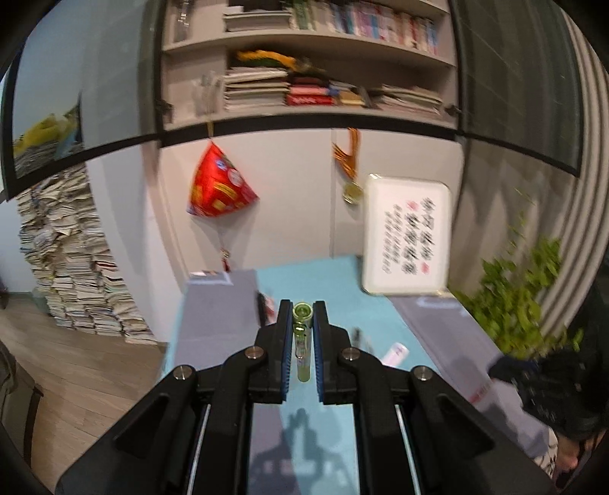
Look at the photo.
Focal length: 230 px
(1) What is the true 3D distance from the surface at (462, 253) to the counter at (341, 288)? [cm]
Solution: 76.1 cm.
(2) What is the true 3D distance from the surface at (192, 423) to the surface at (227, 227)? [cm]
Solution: 69.4 cm.
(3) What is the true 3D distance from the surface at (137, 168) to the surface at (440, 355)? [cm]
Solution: 81.7 cm.
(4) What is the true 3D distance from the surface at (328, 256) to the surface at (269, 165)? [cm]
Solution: 37.1 cm.
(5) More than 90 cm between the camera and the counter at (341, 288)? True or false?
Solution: False.
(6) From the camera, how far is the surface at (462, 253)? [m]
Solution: 0.897 m.
